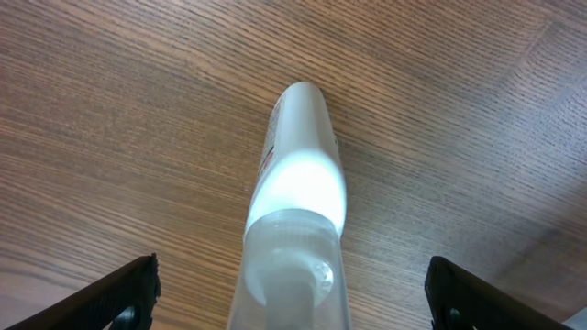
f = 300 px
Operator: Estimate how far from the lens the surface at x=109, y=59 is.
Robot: 16.6 cm
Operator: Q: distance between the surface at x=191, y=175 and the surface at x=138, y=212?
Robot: 5.6 cm
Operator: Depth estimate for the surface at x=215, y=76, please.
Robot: 16.9 cm
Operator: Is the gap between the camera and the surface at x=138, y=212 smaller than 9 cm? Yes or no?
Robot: No
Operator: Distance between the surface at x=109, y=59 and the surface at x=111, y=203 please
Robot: 10.6 cm
